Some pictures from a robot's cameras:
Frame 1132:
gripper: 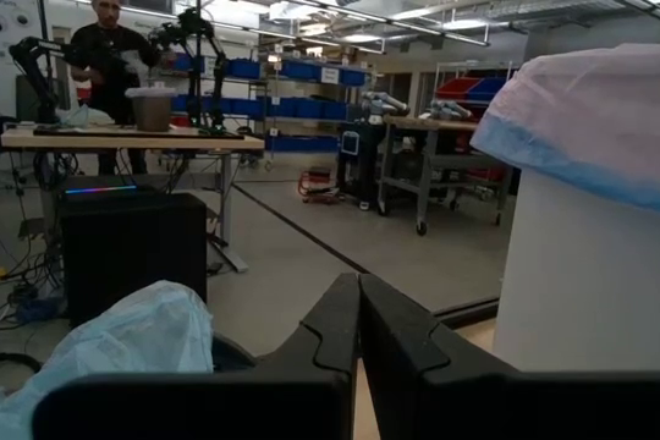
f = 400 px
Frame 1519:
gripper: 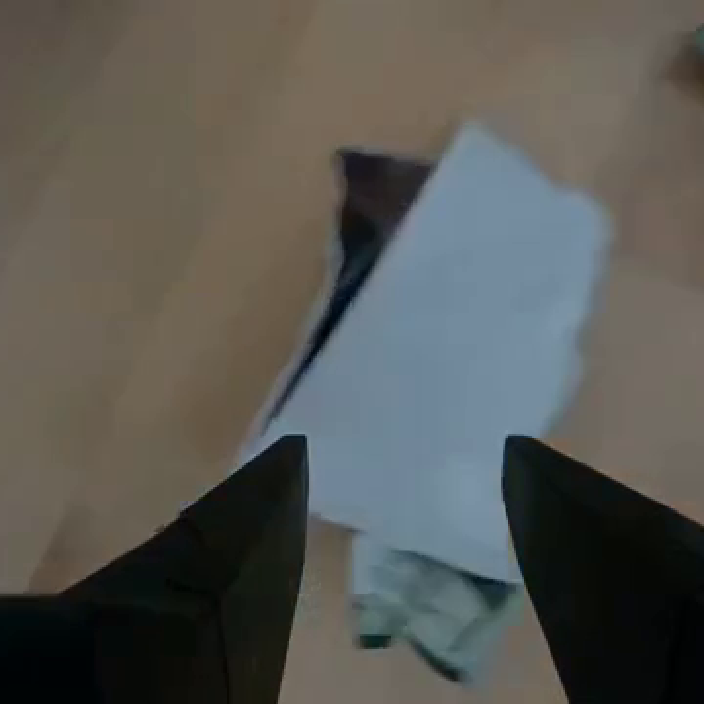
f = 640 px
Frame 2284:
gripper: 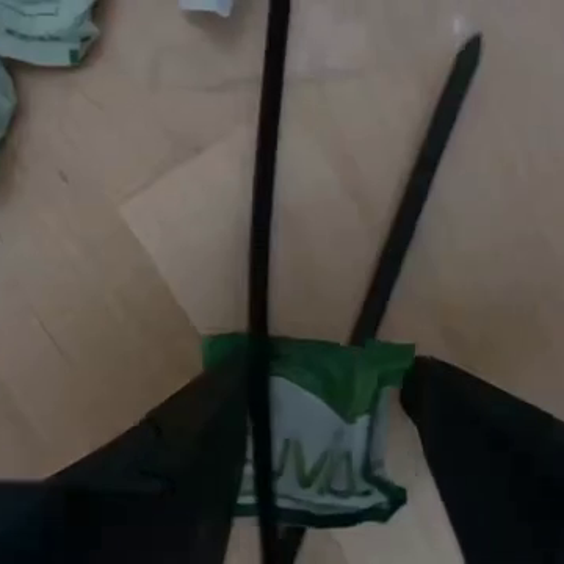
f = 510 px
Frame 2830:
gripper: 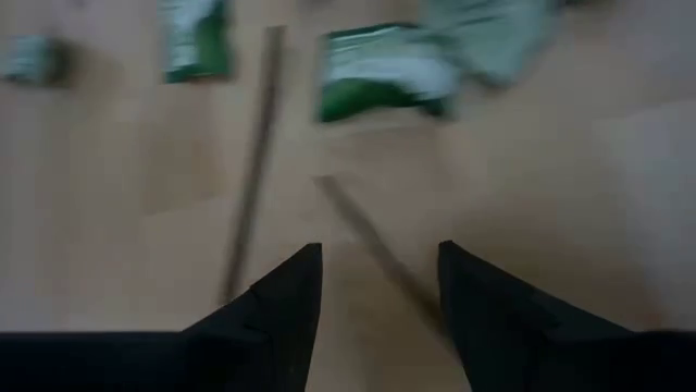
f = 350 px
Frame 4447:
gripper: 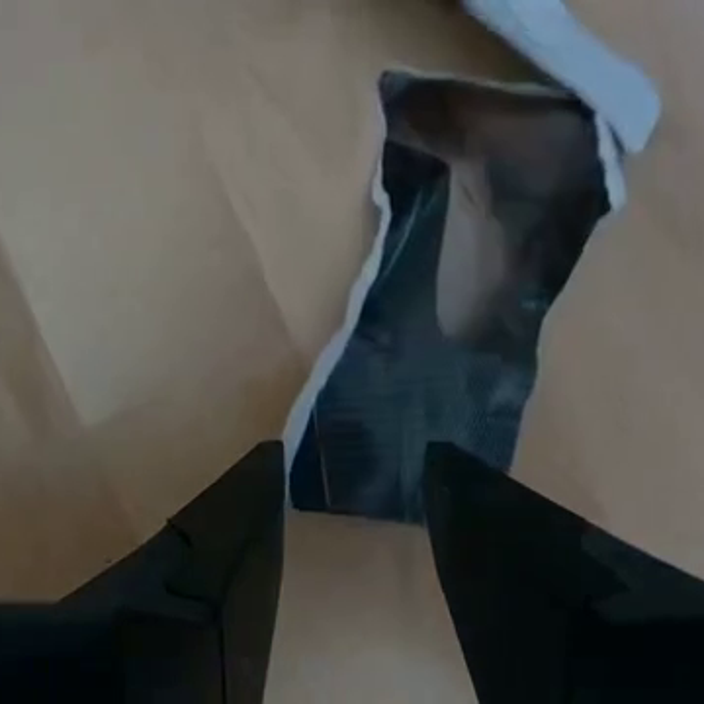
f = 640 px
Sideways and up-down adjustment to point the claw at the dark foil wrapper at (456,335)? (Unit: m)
0.020 to the right, then 0.017 up
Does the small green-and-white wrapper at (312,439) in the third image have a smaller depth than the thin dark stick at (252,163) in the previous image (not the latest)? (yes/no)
Yes.
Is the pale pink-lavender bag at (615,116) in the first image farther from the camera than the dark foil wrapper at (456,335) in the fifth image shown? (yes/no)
Yes.
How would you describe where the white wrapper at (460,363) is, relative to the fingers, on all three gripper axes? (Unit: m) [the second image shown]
0.016 to the right, then 0.000 up, then 0.053 forward
